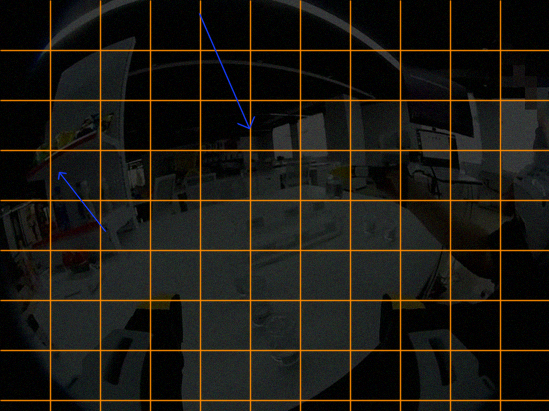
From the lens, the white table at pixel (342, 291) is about 334 millimetres away.
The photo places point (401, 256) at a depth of 407 millimetres.
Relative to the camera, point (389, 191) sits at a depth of 358 millimetres.
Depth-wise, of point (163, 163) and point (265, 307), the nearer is point (265, 307).
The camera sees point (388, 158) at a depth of 319 millimetres.
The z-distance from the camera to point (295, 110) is 5206 millimetres.
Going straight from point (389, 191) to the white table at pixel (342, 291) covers 242 millimetres.
